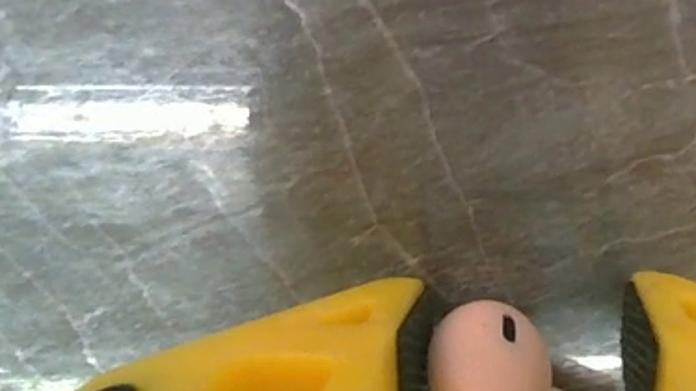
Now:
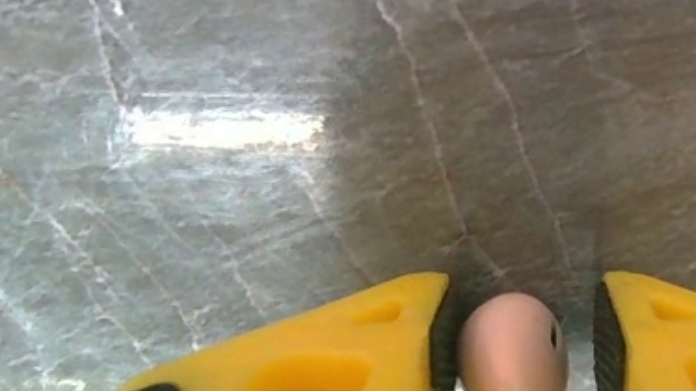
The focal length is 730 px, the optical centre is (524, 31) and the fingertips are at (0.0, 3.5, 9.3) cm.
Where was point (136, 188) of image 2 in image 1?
[14, 189]
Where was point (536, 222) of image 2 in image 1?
[449, 209]
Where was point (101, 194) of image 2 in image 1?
out of view
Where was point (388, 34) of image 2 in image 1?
[291, 21]
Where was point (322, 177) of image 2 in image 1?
[223, 171]
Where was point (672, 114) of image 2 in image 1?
[585, 99]
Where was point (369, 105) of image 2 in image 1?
[273, 95]
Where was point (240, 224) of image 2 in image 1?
[134, 222]
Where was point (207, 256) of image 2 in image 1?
[97, 257]
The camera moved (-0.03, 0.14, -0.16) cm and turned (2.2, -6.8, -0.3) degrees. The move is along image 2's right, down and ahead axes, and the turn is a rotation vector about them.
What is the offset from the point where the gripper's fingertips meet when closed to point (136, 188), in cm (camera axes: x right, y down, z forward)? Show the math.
Match in image 1: (14, 189)
Lens distortion: small
Without the rotation = (14, 189) rotated by (-2.2, 6.8, 0.3) degrees = (129, 204)
Shift in y = 204 - 188 = 16 px
Pixels from centre = 204 - 31 = 173 px
Depth = (focal length · move down - pixels from centre · move ahead) / shift = (730 · 0.14 - 173 · (-0.16)) / 16 = (102.2 - (-27.68)) / 16 = 129.88 / 16 = 8.1 cm
Right of the camera = (x - centre x) · depth / focal length = (136 - 524) · 8.1 / 730 = -4.3 cm
Down from the camera = (y - centre y) · depth / focal length = (188 - 31) · 8.1 / 730 = 1.7 cm
Offset = (right, down, depth) - fingertips = (-4.3, 1.7, 8.1) - (0.0, 3.5, 9.3) = (-4.3, -1.8, -1.2) cm
If I closed now, would that point be between the fingertips? no
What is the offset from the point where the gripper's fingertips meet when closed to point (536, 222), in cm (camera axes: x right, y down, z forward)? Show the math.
Match in image 1: (449, 209)
Lens distortion: small
Without the rotation = (449, 209) rotated by (-2.2, 6.8, 0.3) degrees = (535, 238)
Shift in y = 238 - 222 = 16 px
Pixels from centre = 238 - 31 = 207 px
Depth = (focal length · move down - pixels from centre · move ahead) / shift = (730 · 0.14 - 207 · (-0.16)) / 16 = (102.2 - (-33.12)) / 16 = 135.32 / 16 = 8.5 cm
Right of the camera = (x - centre x) · depth / focal length = (536 - 524) · 8.5 / 730 = 0.1 cm
Down from the camera = (y - centre y) · depth / focal length = (222 - 31) · 8.5 / 730 = 2.2 cm
Offset = (right, down, depth) - fingertips = (0.1, 2.2, 8.5) - (0.0, 3.5, 9.3) = (0.1, -1.3, -0.8) cm
If I closed now, would that point be between the fingertips? maybe
